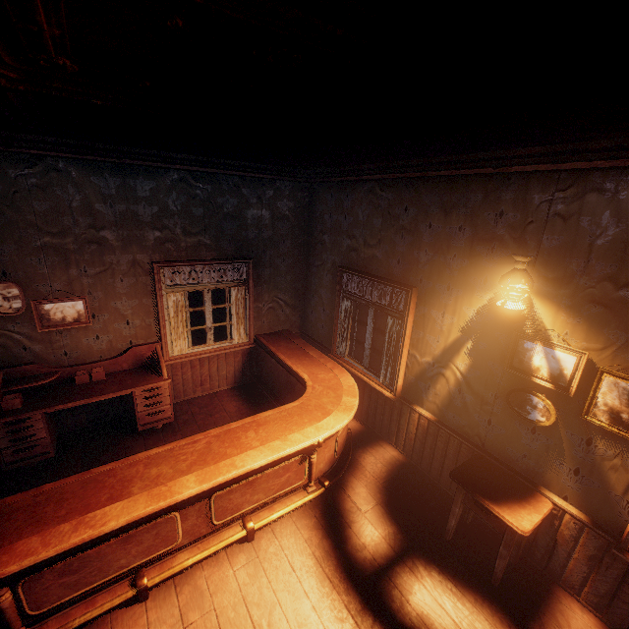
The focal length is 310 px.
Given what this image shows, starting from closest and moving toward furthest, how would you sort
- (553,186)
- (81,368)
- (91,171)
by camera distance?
(553,186) → (91,171) → (81,368)

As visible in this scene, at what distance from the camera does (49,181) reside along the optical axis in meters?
3.79

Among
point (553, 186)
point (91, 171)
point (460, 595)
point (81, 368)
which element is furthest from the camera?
point (81, 368)

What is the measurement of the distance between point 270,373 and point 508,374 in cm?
370

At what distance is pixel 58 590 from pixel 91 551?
13.2 inches

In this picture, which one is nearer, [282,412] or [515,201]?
[515,201]

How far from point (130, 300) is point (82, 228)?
111cm

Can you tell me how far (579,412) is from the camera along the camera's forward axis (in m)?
2.77

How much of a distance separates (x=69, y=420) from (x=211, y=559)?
10.3 feet

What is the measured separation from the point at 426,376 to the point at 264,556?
2714 millimetres

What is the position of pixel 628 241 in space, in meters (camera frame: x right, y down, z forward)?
(2.36, -0.55, 2.37)

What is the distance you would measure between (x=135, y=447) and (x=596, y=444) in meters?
5.32

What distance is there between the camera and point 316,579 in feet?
9.87

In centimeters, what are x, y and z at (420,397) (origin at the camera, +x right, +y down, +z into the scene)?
(142, 112, 424)

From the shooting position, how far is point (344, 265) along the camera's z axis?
5.18 metres

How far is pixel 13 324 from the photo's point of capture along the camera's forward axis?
13.1 ft

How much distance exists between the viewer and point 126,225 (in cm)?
435

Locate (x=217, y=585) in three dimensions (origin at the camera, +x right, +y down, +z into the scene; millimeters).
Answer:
(-898, 2512, 2918)

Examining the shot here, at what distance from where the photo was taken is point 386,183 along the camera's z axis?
4211 millimetres

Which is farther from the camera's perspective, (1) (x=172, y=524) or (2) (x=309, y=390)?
(2) (x=309, y=390)

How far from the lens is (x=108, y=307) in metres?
4.53

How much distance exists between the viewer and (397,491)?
399 cm

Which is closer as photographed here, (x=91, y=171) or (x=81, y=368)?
(x=91, y=171)
